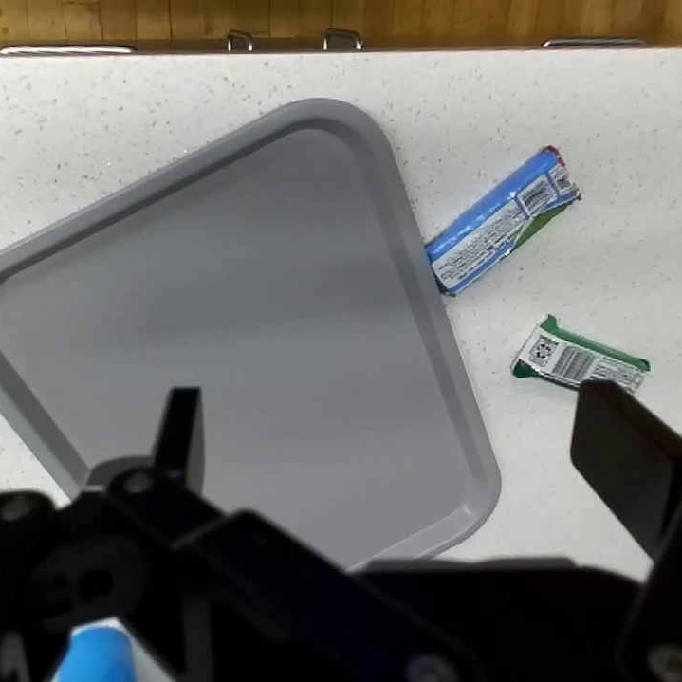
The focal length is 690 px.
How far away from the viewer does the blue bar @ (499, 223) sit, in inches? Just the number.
19.0
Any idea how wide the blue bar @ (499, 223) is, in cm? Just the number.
4.5
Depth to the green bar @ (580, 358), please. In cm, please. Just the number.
55.5
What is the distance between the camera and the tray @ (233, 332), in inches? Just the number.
19.3
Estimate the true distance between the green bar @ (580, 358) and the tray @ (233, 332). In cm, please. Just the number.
28.4
